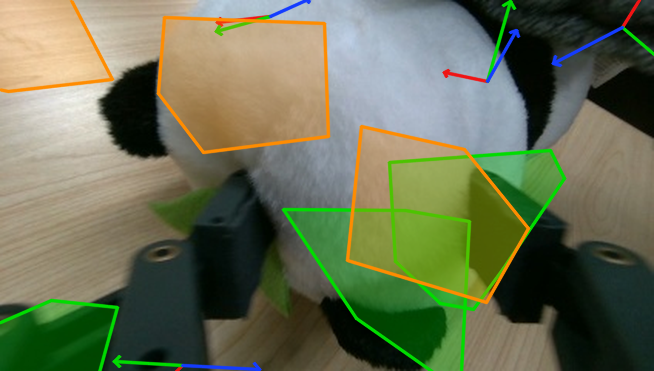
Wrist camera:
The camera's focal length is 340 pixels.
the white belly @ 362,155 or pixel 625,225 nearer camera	the white belly @ 362,155
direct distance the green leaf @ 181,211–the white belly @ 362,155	66mm
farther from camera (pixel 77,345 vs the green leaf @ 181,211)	the green leaf @ 181,211
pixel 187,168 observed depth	104mm
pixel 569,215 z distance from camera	239mm
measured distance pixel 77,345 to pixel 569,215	283mm
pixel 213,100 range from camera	95mm
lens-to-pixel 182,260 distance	66mm
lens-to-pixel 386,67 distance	89mm
